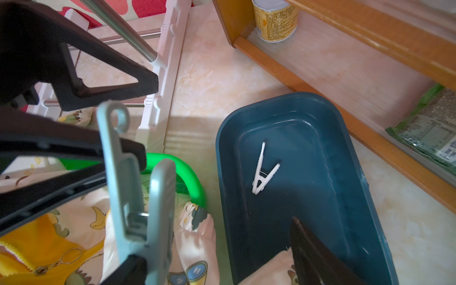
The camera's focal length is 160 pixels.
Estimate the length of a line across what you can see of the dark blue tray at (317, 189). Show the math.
Physical size ~ 16.5 cm
Edge pixels: (222, 205), (368, 185)
Size in pixels = sqrt((368 - 222)**2 + (205 - 185)**2) = 147 px
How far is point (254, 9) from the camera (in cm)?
27.9
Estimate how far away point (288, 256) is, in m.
0.16
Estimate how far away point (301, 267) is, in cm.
8.1
